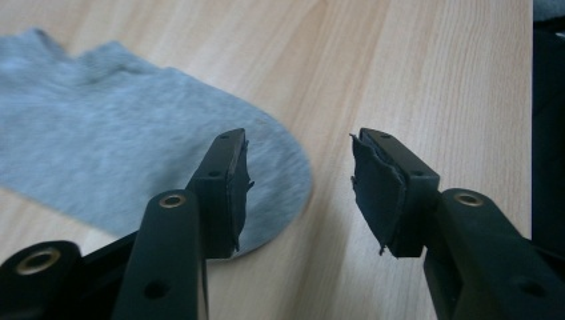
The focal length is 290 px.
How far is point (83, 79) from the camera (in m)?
0.16
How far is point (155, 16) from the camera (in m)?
0.17
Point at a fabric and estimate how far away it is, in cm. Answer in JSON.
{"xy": [112, 122], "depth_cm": 14.4}
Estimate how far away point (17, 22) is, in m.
0.17
